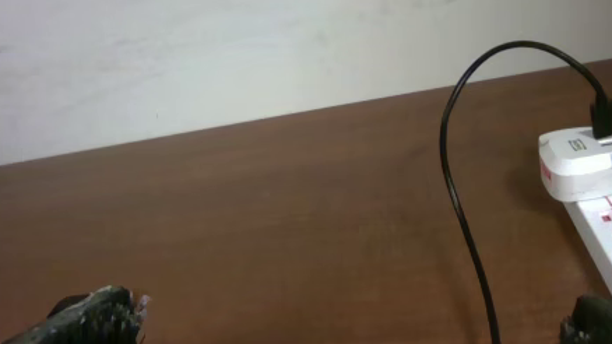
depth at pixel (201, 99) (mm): 660
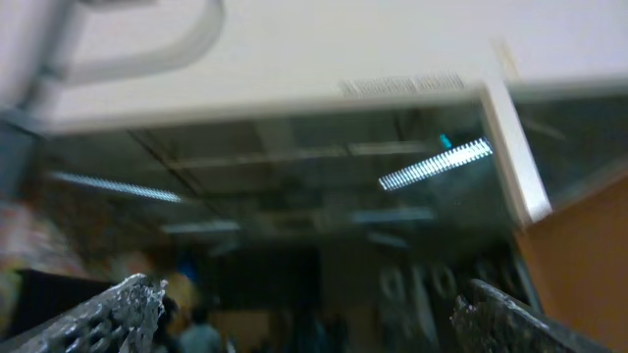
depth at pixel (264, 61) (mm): 1254
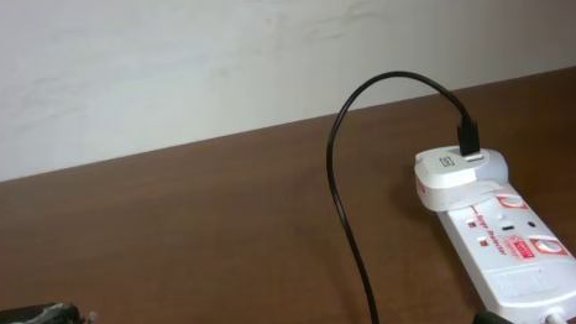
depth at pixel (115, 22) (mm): 552
